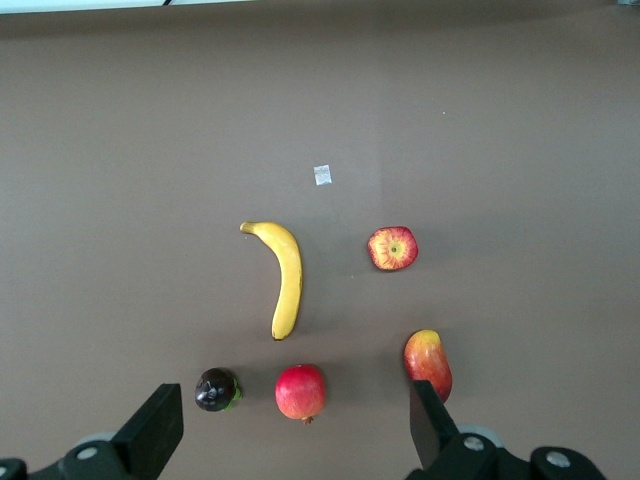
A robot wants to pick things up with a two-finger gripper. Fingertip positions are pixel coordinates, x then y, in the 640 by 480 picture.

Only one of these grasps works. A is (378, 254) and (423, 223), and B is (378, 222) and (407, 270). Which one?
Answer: B

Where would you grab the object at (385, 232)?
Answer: [[384, 275], [397, 219]]

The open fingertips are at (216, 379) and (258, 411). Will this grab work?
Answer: No

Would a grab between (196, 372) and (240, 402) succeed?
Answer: Yes

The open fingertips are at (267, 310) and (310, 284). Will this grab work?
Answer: Yes

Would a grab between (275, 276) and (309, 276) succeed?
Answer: Yes

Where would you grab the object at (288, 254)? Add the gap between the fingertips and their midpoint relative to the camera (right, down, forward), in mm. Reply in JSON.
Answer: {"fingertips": [[276, 276], [309, 266]], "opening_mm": 54, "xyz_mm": [-48, 43, 613]}

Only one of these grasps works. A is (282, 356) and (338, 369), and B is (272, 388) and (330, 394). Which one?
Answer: B

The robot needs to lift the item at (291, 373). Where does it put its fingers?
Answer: [[272, 387], [330, 395]]

